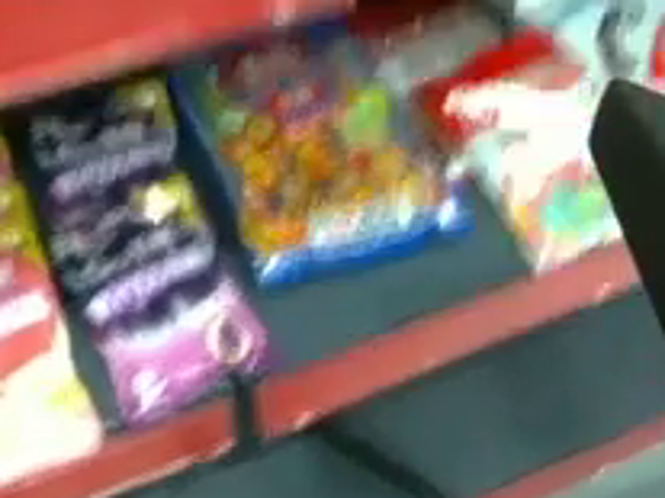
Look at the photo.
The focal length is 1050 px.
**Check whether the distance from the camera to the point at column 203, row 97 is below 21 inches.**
nope

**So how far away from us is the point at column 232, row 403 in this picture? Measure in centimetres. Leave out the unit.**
68.9

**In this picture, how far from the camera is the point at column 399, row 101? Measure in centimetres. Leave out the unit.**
81.9

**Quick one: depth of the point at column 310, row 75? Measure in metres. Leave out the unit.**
0.802

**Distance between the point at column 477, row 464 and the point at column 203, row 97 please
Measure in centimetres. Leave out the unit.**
55.2

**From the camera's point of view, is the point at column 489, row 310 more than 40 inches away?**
nope

